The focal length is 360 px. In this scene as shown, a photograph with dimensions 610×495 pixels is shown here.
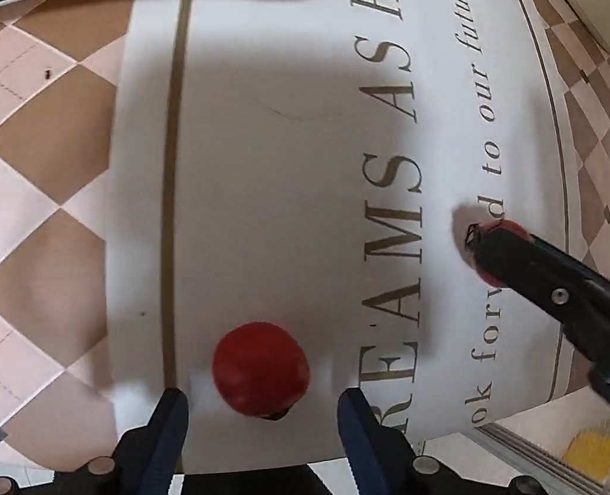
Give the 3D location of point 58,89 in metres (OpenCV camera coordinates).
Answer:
(-0.090, -0.065, 0.106)

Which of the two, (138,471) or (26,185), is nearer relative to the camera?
(138,471)

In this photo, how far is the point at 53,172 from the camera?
0.346 feet

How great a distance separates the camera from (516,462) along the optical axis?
22.64 inches

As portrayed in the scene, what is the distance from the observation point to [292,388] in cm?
10.5

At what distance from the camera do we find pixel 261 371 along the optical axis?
102 mm

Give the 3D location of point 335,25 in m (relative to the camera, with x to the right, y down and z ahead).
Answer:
(0.017, -0.101, 0.141)

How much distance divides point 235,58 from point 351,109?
0.050m

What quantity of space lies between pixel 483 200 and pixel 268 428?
0.466ft

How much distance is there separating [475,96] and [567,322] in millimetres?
124

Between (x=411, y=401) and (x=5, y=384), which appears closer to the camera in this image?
(x=5, y=384)

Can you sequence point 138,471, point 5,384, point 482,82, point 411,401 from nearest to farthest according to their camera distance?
point 138,471 → point 5,384 → point 411,401 → point 482,82

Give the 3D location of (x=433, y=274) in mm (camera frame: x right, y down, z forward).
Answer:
(56, 10, 150)

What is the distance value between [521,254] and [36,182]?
0.172 metres

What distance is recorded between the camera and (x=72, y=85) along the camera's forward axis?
0.107 meters

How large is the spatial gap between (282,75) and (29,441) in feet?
0.585

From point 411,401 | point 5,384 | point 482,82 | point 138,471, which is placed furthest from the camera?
point 482,82

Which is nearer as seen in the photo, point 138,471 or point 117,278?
point 138,471

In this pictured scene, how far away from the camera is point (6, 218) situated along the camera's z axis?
0.324 ft

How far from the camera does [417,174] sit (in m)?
0.149

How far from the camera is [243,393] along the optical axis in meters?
0.100

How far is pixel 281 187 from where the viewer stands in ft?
0.429

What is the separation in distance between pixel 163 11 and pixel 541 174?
0.209 meters
